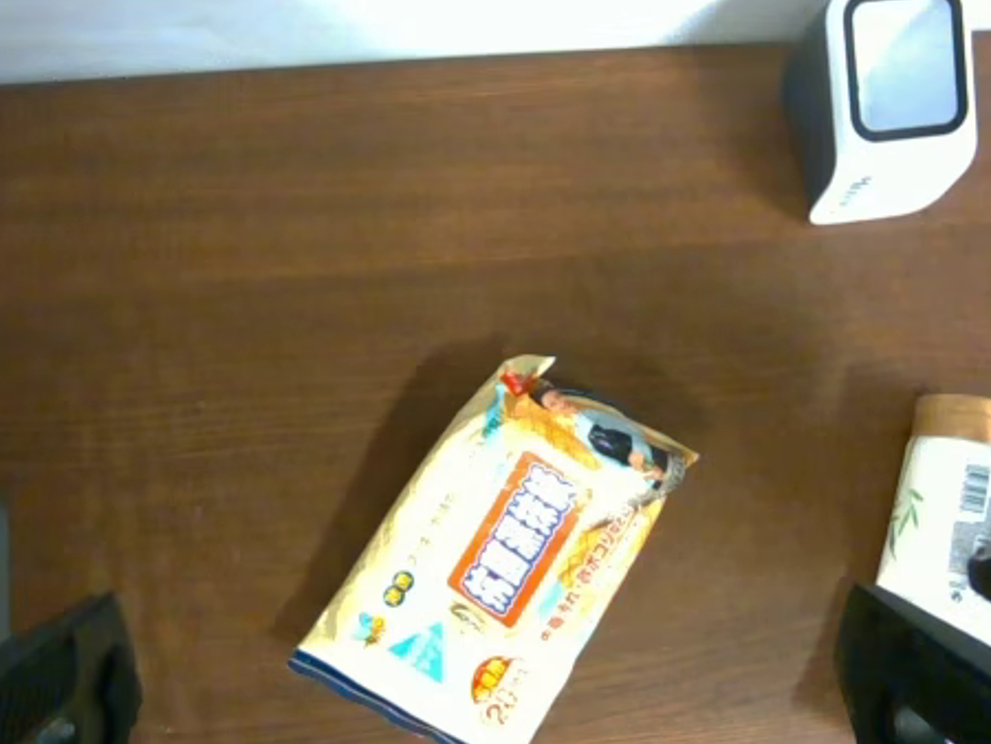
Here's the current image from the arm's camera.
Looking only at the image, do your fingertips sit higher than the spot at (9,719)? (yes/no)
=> Yes
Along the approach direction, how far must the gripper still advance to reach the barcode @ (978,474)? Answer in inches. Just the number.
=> 10.3
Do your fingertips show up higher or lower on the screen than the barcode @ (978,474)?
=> Lower
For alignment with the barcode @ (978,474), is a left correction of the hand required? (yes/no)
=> No
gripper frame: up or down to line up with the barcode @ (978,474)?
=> down
